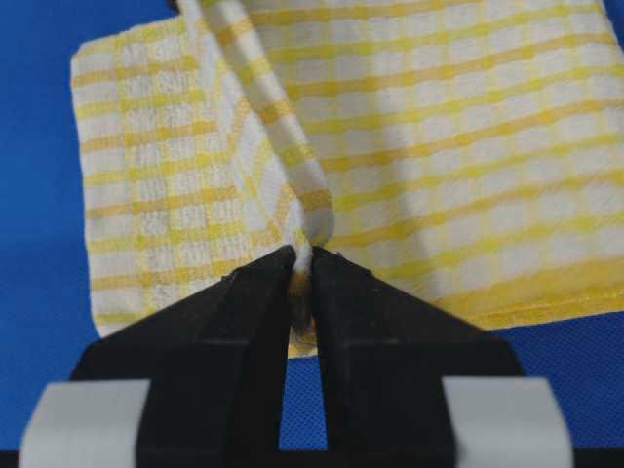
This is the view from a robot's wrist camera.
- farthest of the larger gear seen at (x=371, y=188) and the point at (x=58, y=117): no larger gear visible
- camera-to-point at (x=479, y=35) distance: 23.1cm
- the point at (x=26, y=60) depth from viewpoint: 26.0cm
